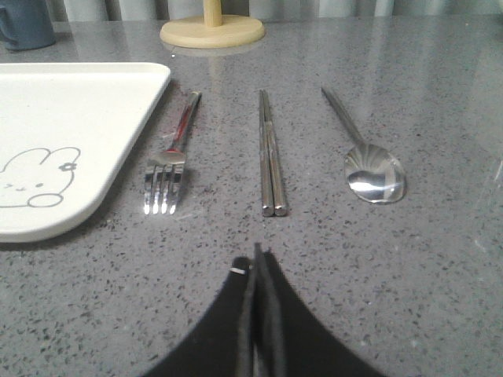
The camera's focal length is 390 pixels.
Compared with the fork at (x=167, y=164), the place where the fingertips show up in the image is lower.
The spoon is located 16 cm from the end effector's fingertips.
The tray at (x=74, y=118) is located 27 cm from the end effector's fingertips.
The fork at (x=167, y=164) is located 15 cm from the end effector's fingertips.
